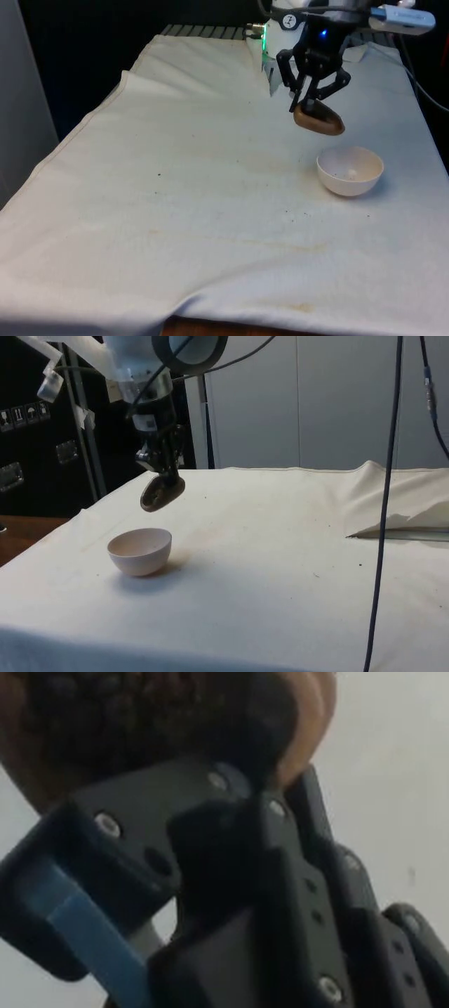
how far behind the surface at x=1, y=792, depth-wise, is the surface at x=350, y=831? Answer: 0.068 m
Along the viewing direction, how far away is the surface at x=414, y=789? Answer: 0.478 m
What's the distance from my viewpoint to the surface at x=402, y=782? Answer: 0.474 m
